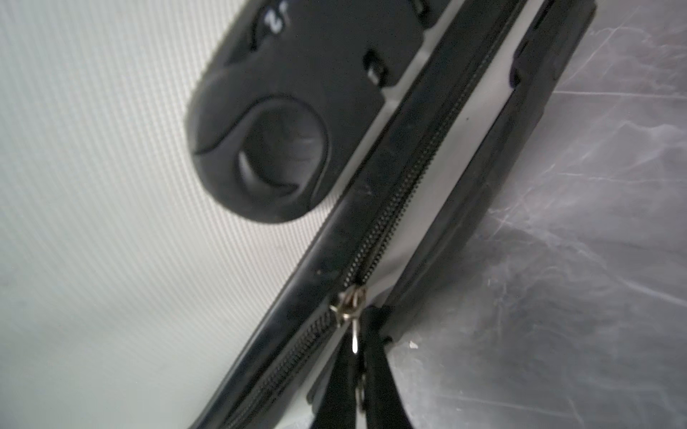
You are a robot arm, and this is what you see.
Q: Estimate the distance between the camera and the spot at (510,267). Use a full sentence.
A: Measured from the camera, the spot at (510,267) is 5.7 inches away.
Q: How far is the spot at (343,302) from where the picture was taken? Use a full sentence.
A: The spot at (343,302) lies at roughly 3.3 inches from the camera.
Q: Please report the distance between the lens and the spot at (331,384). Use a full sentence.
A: Relative to the camera, the spot at (331,384) sits at a depth of 2.7 inches.
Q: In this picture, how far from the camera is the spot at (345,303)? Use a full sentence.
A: The distance between the lens and the spot at (345,303) is 3.3 inches.
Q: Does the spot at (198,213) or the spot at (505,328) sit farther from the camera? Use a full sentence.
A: From the camera's viewpoint, the farther of the spot at (198,213) and the spot at (505,328) is the spot at (505,328).
